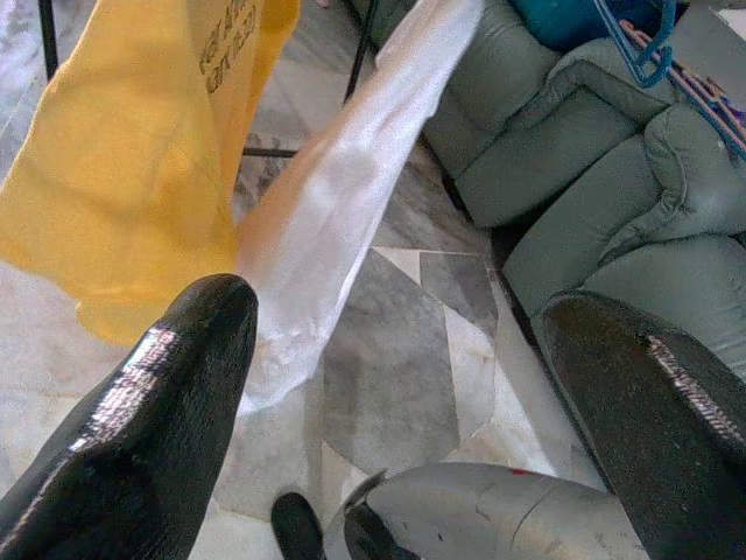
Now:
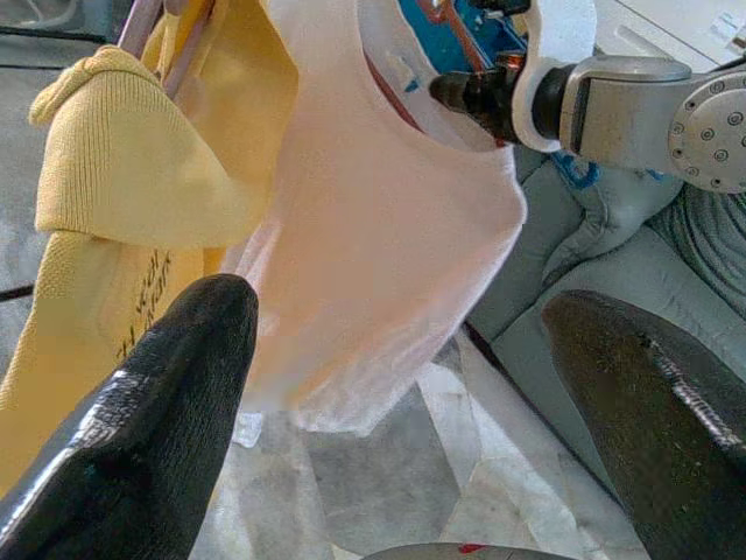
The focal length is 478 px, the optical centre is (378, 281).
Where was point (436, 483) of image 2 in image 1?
[438, 426]
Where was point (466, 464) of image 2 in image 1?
[473, 421]
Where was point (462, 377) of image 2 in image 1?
[493, 342]
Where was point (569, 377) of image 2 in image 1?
on the gripper
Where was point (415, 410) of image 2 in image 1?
[437, 354]
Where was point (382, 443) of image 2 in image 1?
[396, 373]
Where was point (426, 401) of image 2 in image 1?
[450, 351]
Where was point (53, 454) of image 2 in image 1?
on the gripper
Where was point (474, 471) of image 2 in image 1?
[479, 430]
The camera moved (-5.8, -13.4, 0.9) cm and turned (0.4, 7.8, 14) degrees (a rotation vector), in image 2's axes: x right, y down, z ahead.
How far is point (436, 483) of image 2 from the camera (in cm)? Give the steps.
Match in image 1: (438, 426)
Lens distortion: small
Without the rotation = (438, 426) rotated by (-0.4, -7.8, -14) degrees = (407, 417)
Parallax in y = 417 - 483 = -66 px
Pixels from centre = 417 - 281 = 136 px
Depth = (focal length * move down - pixels from centre * move ahead) / parallax = (478 * (-13.4) - 136 * 0.9) / (-66) = (-6405.2 - 122.4) / (-66) = -6527.6 / (-66) = 98.9 cm
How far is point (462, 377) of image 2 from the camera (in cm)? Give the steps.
Match in image 1: (493, 342)
Lens distortion: small
Without the rotation = (493, 342) rotated by (-0.4, -7.8, -14) degrees = (438, 323)
Parallax in y = 323 - 377 = -54 px
Pixels from centre = 323 - 281 = 42 px
Depth = (focal length * move down - pixels from centre * move ahead) / parallax = (478 * (-13.4) - 42 * 0.9) / (-54) = (-6405.2 - 37.8) / (-54) = -6443 / (-54) = 119.3 cm
